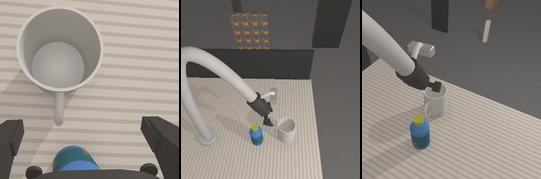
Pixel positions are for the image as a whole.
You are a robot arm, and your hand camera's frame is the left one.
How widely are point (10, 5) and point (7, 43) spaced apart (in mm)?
57

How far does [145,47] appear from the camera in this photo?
31.5 centimetres

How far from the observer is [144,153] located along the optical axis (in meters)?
0.302

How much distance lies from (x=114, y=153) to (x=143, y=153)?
4.4cm

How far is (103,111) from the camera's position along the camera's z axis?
29.6 centimetres

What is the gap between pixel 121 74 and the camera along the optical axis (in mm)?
305

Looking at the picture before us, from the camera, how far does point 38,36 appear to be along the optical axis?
0.770ft

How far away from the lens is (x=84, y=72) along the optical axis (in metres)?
0.281

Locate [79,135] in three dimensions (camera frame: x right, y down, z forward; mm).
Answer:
(-15, 66, 287)

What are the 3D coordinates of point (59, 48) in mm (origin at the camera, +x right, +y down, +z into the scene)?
(-44, -60, 287)

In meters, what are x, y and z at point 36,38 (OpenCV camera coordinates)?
(-0.064, -0.061, 0.236)

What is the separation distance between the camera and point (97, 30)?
0.629 ft

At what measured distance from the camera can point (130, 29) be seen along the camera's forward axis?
0.313m

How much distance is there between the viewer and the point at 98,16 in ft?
1.001

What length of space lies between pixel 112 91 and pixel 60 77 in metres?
0.080
